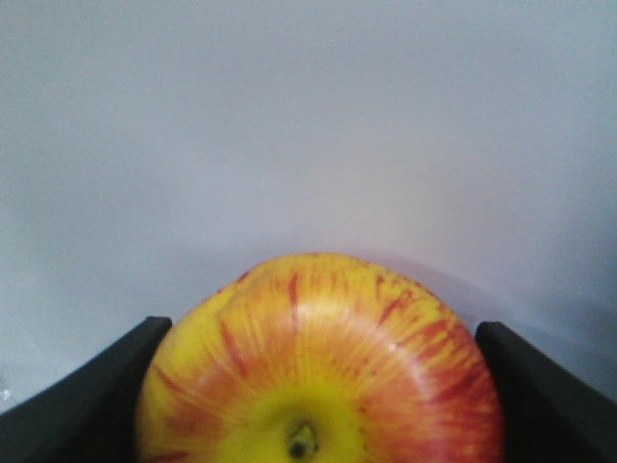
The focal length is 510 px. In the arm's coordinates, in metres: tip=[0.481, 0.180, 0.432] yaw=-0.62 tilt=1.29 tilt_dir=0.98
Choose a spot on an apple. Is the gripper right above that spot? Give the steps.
Apple: pixel (317, 379)
Going straight down, the gripper lands at: (328, 358)
Offset right in the image ~ 0.000 m
Offset up in the image ~ -0.022 m
Image right, in the arm's axes = (cos(yaw), sin(yaw)) = (cos(-0.62), sin(-0.62)) = (0.814, -0.581)
Image up, in the arm's axes = (-sin(yaw), cos(yaw)) = (0.581, 0.814)
Move = offset right * image right + offset up * image up = 0.000 * (0.814, -0.581) + (-0.022) * (0.581, 0.814) = (-0.013, -0.018) m
Target = tip + move = (0.481, 0.180) + (-0.013, -0.018) = (0.468, 0.162) m
Length of the move = sqrt((-0.013)**2 + (-0.018)**2) = 0.022 m
Lined up (within 0.02 m)? 0.022 >= 0.02, so no
